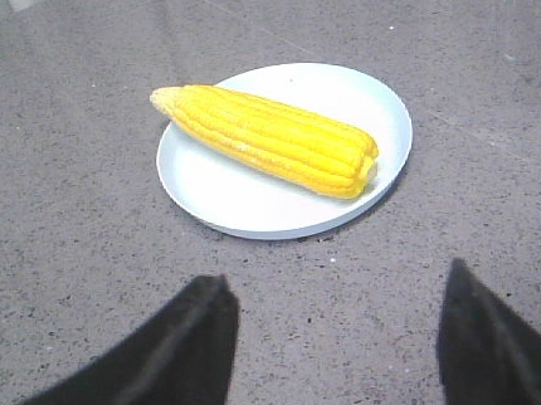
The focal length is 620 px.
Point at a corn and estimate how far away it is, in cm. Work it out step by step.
Position in the image: (269, 138)
Edges: (251, 166), (274, 101)
Apparent span = √((274 − 251)² + (166 − 101)²) = 69 px
True span ≈ 4.7 cm
Distance = focal length × true span ÷ apparent span = 620 × 4.7 ÷ 69 = 42.2 cm
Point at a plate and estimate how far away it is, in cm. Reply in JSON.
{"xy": [218, 189], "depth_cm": 43.1}
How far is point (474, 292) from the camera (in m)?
0.11
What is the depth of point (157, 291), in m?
0.38
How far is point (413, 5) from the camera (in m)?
0.61
